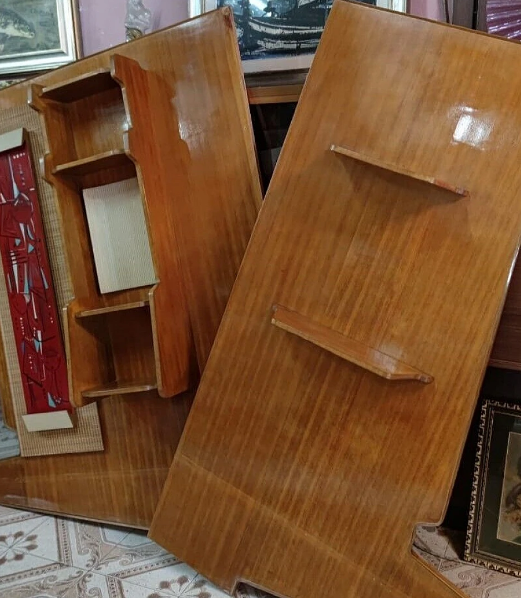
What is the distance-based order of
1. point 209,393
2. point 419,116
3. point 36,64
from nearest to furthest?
1. point 419,116
2. point 209,393
3. point 36,64

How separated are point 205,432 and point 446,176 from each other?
85 cm

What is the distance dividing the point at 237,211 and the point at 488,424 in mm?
898

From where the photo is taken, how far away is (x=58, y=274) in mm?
1691

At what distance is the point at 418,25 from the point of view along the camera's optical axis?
1212mm

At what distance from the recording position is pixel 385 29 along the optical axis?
1.24 m

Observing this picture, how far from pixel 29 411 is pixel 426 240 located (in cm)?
132

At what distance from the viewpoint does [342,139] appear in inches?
51.0

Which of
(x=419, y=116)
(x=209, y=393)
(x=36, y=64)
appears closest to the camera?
(x=419, y=116)

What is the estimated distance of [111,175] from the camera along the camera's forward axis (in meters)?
1.59

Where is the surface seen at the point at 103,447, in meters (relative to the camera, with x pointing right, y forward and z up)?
(-0.48, 1.75, -0.45)

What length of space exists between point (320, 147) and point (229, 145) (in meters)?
0.27

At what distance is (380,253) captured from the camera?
128cm

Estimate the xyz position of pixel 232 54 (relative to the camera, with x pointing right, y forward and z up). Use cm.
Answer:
(-7, 143, 60)

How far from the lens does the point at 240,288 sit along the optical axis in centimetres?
143

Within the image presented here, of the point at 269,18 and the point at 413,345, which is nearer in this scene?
the point at 413,345

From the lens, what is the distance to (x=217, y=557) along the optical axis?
4.84 ft

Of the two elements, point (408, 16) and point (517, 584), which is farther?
point (517, 584)

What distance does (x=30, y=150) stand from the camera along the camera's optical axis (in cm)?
168

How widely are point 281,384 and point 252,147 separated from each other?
0.60m

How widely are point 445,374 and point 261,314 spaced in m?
0.45

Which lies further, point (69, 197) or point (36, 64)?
point (36, 64)

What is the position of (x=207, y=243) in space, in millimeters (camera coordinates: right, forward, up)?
(-139, 1519, 147)
